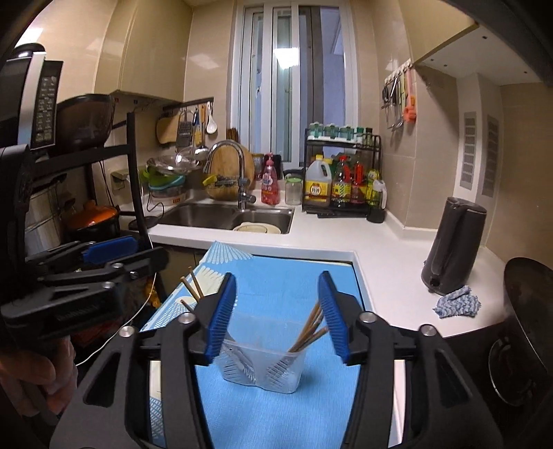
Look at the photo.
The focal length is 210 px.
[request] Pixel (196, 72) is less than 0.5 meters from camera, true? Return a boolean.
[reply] false
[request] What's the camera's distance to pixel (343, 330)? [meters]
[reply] 0.077 meters
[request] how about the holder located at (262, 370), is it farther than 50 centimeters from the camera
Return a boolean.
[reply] false
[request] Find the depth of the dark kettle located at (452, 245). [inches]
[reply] 14.7 inches
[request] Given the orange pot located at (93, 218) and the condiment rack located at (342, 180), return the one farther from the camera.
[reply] the condiment rack
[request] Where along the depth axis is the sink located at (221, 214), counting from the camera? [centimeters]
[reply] 113.8 centimeters
